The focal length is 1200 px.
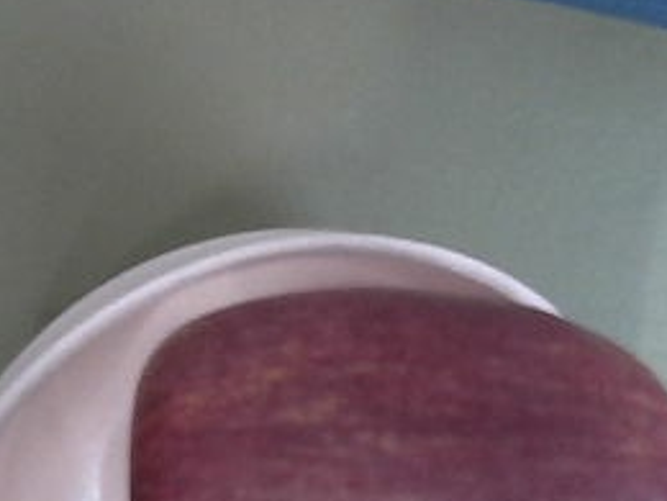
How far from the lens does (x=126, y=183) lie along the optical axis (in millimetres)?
213

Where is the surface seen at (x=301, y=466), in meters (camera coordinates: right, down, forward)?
(-0.003, 0.023, 0.125)

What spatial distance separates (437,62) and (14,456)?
0.10 metres

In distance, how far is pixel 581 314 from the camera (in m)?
0.25

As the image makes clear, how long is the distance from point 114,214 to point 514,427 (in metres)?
0.11

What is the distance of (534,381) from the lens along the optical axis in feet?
0.44

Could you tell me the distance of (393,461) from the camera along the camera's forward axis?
12.5 cm

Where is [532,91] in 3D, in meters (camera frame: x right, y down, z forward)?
(0.038, -0.030, 0.233)

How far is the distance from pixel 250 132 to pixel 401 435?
0.335 feet

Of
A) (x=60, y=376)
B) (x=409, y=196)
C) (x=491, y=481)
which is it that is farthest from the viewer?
(x=409, y=196)

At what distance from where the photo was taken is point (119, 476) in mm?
219

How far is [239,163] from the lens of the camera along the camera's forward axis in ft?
0.72

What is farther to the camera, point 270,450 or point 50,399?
point 50,399

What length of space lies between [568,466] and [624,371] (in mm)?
19

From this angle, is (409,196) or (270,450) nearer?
(270,450)

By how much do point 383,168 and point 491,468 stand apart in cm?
10.9

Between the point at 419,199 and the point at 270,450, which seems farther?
the point at 419,199

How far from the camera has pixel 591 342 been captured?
144mm

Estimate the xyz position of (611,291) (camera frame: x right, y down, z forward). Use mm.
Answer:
(58, 9, 250)

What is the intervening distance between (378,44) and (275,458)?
11.3 cm

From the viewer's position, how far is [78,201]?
21.1 cm

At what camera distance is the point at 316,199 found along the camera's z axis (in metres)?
0.23

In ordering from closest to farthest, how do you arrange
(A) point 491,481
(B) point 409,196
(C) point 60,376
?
(A) point 491,481 < (C) point 60,376 < (B) point 409,196
